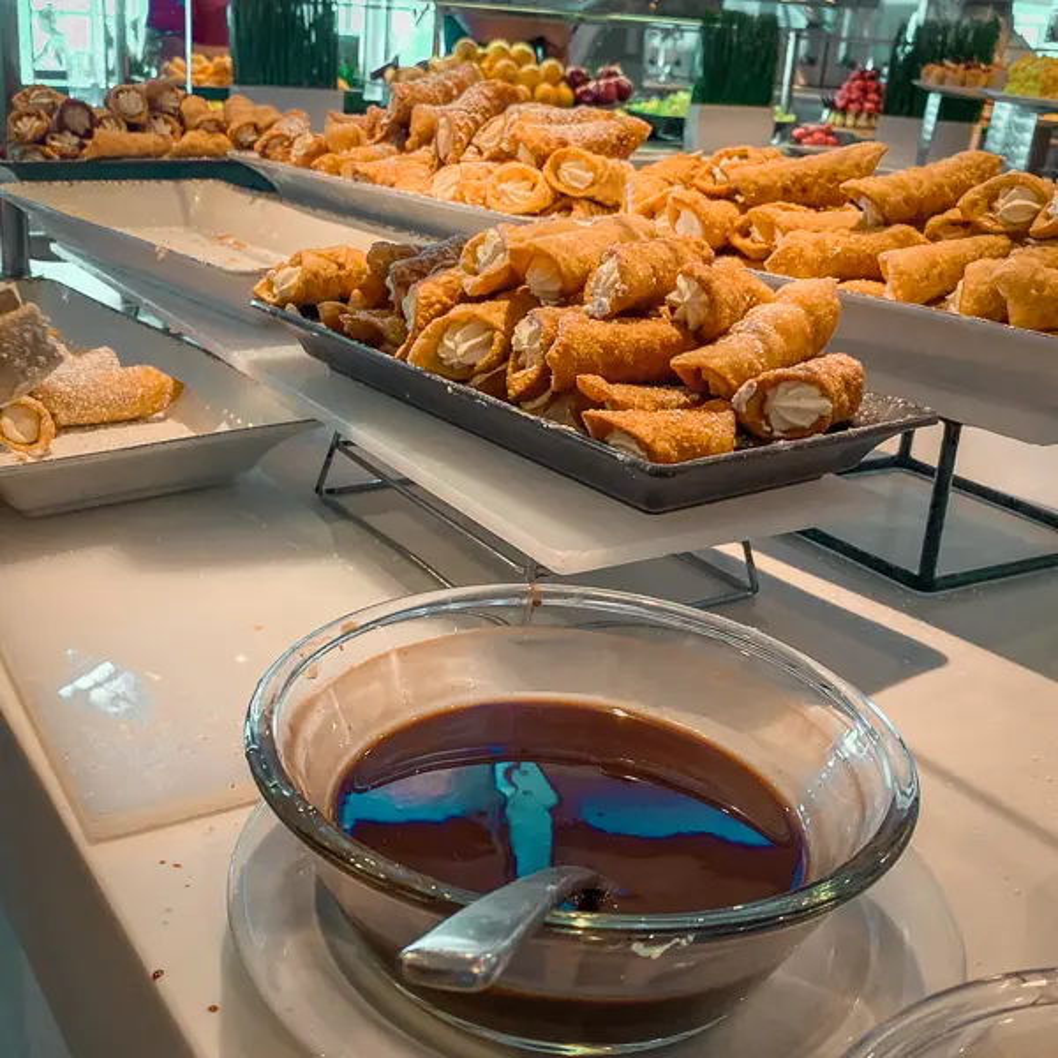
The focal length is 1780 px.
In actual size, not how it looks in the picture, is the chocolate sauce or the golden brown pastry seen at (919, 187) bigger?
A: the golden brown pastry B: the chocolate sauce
B
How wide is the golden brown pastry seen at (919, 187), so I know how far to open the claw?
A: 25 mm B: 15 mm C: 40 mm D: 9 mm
C
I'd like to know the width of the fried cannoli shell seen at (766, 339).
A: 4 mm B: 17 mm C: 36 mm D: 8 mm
C
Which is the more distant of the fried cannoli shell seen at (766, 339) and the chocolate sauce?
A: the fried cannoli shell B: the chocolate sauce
A
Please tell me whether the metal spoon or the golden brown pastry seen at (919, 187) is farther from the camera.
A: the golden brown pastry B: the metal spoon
A
